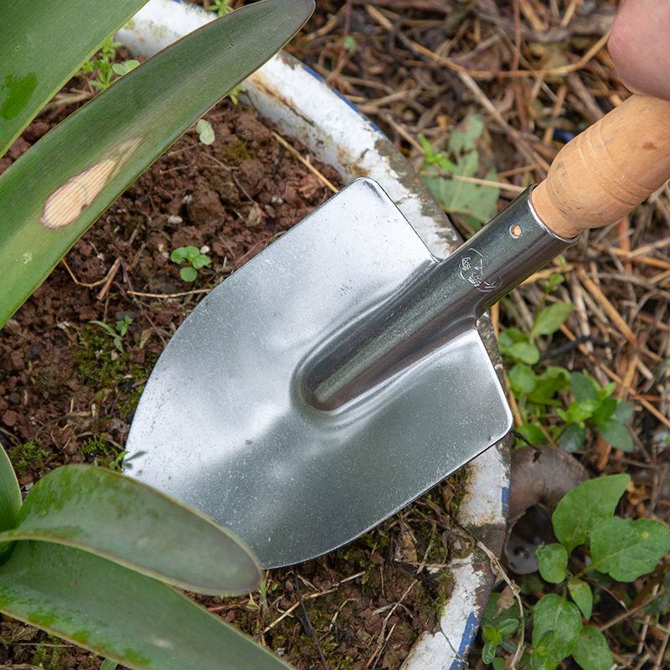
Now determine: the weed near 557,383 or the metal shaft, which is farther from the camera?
The weed
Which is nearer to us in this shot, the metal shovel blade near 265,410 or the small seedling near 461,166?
The metal shovel blade
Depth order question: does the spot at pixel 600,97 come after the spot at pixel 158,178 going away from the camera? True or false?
True
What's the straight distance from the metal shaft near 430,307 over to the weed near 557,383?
~17.4cm
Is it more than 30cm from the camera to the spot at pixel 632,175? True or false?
True
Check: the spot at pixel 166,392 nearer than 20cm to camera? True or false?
False
